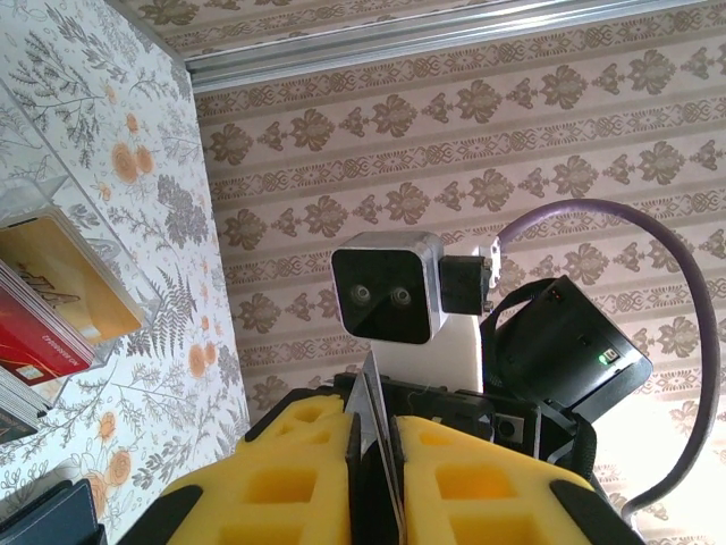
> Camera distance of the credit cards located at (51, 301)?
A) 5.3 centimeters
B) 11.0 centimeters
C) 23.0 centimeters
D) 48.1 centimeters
C
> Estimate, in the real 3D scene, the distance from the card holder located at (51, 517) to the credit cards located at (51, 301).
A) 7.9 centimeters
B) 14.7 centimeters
B
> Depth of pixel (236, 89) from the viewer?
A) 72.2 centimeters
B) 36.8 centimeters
A
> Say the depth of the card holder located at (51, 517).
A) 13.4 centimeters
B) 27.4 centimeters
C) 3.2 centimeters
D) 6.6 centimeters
B
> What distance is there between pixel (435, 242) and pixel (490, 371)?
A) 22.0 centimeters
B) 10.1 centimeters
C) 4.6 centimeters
B
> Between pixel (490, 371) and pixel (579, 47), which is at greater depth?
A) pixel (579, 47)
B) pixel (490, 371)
A
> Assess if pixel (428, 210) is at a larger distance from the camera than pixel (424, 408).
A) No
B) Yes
B
